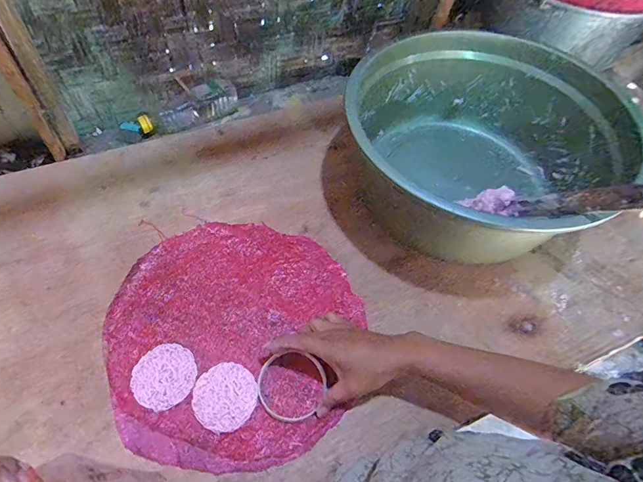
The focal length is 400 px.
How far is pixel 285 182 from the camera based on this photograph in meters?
0.718

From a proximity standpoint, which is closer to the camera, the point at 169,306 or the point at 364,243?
the point at 169,306

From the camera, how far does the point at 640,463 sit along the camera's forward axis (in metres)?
0.272

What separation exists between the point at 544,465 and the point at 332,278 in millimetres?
355

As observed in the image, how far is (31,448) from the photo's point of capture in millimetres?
429

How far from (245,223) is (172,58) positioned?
42.7cm

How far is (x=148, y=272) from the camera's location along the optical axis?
57.1 centimetres

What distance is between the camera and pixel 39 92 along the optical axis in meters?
0.668

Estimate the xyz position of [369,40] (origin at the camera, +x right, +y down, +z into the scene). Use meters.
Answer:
(0.115, -0.497, 1.005)

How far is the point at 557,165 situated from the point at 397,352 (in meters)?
0.497

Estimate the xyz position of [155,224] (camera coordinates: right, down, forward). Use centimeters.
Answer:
(-27.2, -2.6, 62.7)

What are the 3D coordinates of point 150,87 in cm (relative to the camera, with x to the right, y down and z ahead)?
(-37.3, -33.4, 83.4)

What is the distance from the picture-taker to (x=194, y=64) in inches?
32.93

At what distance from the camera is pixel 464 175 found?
0.766 meters

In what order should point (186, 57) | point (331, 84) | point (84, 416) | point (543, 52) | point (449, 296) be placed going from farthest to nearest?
point (331, 84) > point (186, 57) > point (543, 52) > point (449, 296) > point (84, 416)

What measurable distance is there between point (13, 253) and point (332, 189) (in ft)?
1.715

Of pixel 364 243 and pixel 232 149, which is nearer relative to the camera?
pixel 364 243

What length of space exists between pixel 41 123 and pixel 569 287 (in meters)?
0.946

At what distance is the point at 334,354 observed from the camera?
1.554 feet

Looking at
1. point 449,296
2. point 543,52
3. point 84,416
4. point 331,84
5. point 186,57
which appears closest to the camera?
point 84,416

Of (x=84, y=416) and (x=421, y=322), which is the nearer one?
(x=84, y=416)

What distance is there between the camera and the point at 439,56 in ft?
2.390

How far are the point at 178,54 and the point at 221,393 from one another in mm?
686
